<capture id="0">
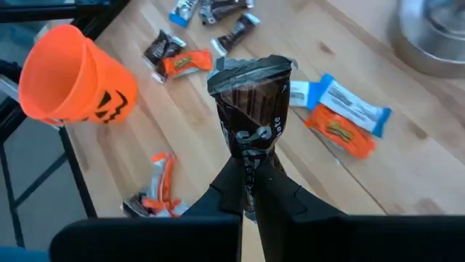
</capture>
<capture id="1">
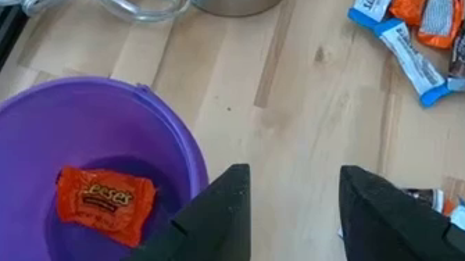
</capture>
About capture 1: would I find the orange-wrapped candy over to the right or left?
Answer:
Left
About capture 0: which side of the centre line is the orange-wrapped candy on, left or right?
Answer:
Right
